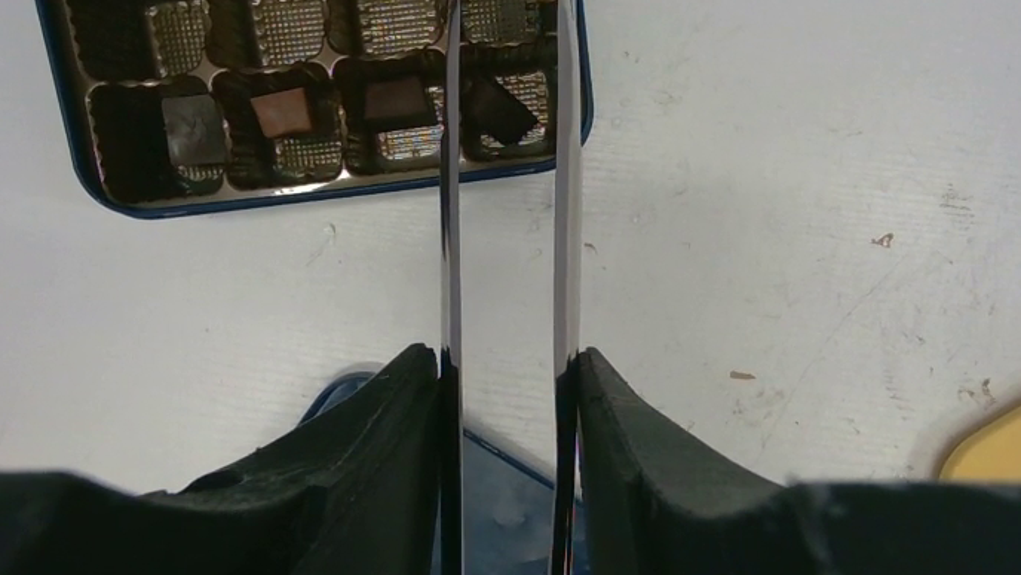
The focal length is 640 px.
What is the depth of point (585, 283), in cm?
29.6
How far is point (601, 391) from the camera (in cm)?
11.0
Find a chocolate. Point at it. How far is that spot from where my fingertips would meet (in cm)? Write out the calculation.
Where the fingertips would meet: at (505, 357), depth ≈ 14.9 cm
Chocolate: at (497, 116), depth ≈ 24.9 cm
Ahead = object depth - fingertip depth = 24.9 - 14.9 = 10.0 cm
Right of the fingertips ≈ -0.6 cm
Down from the fingertips ≈ -8.2 cm
Straight-line distance = sqrt(ahead^2 + right^2 + down^2) = sqrt(10.0^2 + (-0.6)^2 + (-8.2)^2) = 12.9 cm
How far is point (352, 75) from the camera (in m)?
0.24
